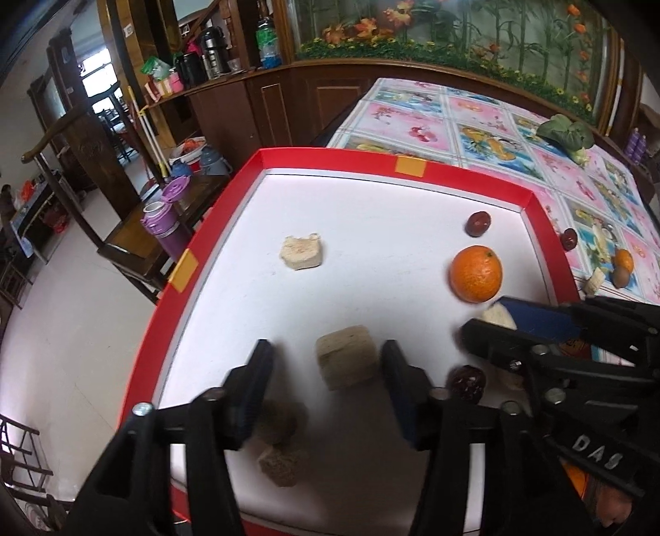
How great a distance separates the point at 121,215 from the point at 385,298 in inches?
39.21

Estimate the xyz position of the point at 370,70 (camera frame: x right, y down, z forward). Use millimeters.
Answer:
(206, -998, 903)

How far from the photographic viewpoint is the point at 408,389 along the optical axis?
3.01 inches

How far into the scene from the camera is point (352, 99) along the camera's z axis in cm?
107.5

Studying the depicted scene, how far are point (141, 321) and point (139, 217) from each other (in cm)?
59.5

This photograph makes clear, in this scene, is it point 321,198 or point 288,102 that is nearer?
point 321,198

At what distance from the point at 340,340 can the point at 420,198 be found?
14.6 centimetres

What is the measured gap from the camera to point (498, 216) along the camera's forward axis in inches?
7.20

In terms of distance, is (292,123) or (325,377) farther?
(292,123)

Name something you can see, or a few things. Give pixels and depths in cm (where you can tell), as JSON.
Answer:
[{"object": "red-rimmed white tray", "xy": [371, 158], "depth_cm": 19.4}, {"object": "tan chunk", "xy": [346, 363], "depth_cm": 10.3}, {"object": "dark date", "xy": [466, 381], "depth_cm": 10.2}, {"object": "small orange", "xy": [622, 259]}, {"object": "red date", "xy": [478, 224], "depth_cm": 16.2}, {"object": "purple bottle", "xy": [163, 224], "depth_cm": 36.9}]

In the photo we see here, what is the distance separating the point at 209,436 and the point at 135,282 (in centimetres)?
106.5

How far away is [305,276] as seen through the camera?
15.6 centimetres

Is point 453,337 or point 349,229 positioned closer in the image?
point 453,337

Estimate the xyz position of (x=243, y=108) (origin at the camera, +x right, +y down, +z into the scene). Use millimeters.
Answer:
(-445, -911, 1086)

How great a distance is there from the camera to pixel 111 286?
3.854 feet

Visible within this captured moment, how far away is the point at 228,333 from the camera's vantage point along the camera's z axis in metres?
0.137

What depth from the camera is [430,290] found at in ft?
0.480

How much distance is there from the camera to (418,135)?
0.927 ft
